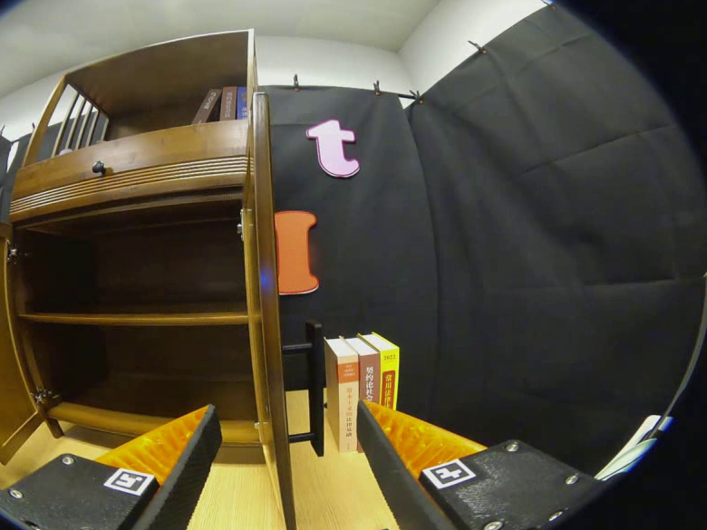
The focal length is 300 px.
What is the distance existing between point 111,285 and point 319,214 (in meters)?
0.625

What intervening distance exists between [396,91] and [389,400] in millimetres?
1234

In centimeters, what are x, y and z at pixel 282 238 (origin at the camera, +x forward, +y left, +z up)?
(82.9, 20.6, 8.8)

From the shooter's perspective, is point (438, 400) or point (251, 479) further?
point (438, 400)

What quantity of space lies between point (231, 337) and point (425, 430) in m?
0.560

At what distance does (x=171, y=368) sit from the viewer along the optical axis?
53.2cm

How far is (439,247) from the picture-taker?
0.926 metres

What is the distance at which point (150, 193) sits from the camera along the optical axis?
12.59 inches

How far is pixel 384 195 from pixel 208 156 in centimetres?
64.5

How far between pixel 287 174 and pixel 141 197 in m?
0.581

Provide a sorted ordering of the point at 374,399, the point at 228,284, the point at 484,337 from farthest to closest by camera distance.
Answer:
the point at 484,337 > the point at 228,284 > the point at 374,399

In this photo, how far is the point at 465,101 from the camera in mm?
749

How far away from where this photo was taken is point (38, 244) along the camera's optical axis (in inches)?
11.83

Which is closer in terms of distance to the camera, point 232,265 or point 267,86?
point 232,265

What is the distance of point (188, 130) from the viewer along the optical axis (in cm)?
34.1

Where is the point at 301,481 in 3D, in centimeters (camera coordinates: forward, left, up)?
(34.9, 5.6, -40.3)

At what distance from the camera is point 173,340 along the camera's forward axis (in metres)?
0.540

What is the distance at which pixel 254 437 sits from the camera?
347mm

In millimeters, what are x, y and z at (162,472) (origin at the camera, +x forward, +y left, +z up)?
(62, 63, -88)

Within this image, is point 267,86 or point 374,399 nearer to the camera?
point 374,399

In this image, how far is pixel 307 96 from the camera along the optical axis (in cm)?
91.5

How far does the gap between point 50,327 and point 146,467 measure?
0.555 m

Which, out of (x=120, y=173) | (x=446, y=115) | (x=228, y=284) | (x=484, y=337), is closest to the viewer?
(x=120, y=173)
